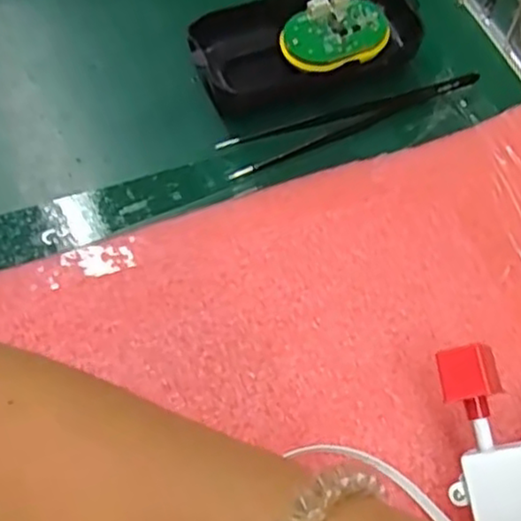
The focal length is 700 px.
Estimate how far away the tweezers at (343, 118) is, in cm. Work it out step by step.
Opposite edges: (221, 148), (477, 72)
Actual span parallel to the image plane ≈ 12.9 cm
Span in the image = sqrt((477 - 221)^2 + (148 - 72)^2) = 267 px
Distance from the camera = focal length * actual span / span in the image = 700 * 12.9 / 267 = 33.8 cm
